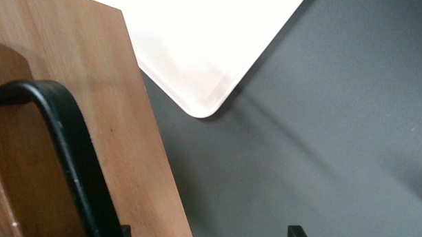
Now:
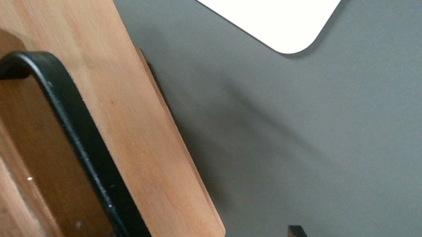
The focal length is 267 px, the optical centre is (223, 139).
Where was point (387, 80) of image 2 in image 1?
[273, 155]
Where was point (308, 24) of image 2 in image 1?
[214, 95]
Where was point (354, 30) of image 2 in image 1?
[249, 108]
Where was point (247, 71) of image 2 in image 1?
[164, 123]
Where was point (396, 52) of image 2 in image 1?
[280, 133]
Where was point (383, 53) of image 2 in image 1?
[271, 131]
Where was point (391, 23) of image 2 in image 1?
[277, 109]
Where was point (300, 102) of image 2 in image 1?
[205, 159]
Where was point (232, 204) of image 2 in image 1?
out of view
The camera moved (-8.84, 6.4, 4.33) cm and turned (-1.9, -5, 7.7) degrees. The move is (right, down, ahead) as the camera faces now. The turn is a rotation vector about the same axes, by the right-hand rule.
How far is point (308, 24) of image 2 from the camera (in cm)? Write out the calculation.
In image 1: (214, 95)
Lens distortion: small
Corrected for the turn = (214, 95) rotated by (1.9, 5, -7.7) degrees = (231, 86)
Shift in x = 231 − 308 = -77 px
Pixels from centre = 231 − 223 = 8 px
Depth = (focal length × move right − pixels from centre × move ahead) ÷ shift = (267 × (-8.84) − 8 × 4.33) ÷ (-77) = (-2360.28 − 34.64) ÷ (-77) = -2394.92 ÷ (-77) = 31.1 cm
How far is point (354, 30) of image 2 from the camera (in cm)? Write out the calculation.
In image 1: (249, 108)
Lens distortion: small
Corrected for the turn = (249, 108) rotated by (1.9, 5, -7.7) degrees = (268, 94)
Shift in x = 268 − 354 = -86 px
Pixels from centre = 268 − 223 = 45 px
Depth = (focal length × move right − pixels from centre × move ahead) ÷ shift = (267 × (-8.84) − 45 × 4.33) ÷ (-86) = (-2360.28 − 194.85) ÷ (-86) = -2555.13 ÷ (-86) = 29.7 cm
